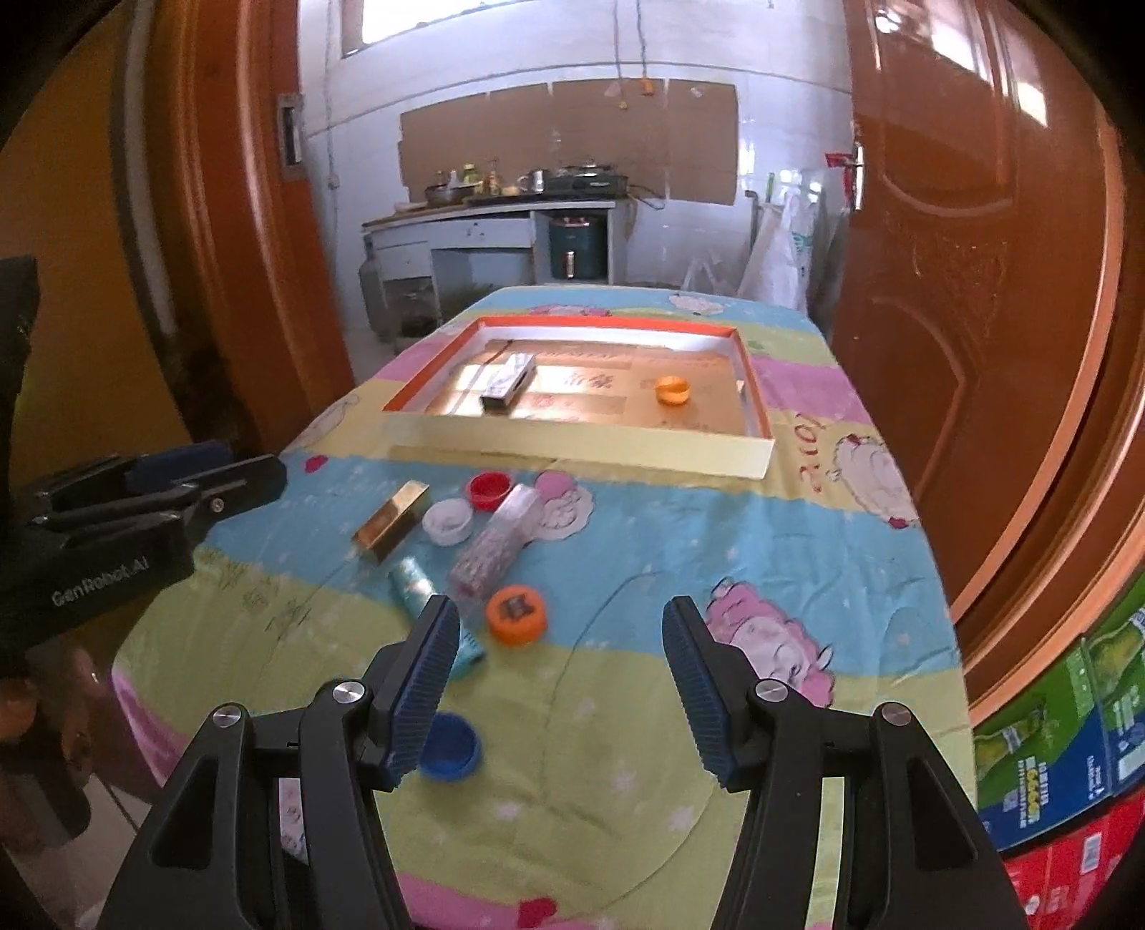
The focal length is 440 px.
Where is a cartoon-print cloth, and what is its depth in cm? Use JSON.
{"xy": [590, 815], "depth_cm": 14.1}
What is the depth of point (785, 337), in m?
0.513
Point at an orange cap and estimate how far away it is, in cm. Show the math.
Location: (514, 614)
Edge pixels: (487, 620), (545, 610)
Size in pixels = √((545 − 487)² + (620 − 610)²) = 59 px
Actual size ≈ 2.9 cm
Depth = focal length × actual size ÷ size in pixels = 440 × 2.9 ÷ 59 = 21.6 cm
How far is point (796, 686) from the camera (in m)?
0.176
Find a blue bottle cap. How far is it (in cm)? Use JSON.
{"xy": [451, 753], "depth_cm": 16.2}
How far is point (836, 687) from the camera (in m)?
0.171
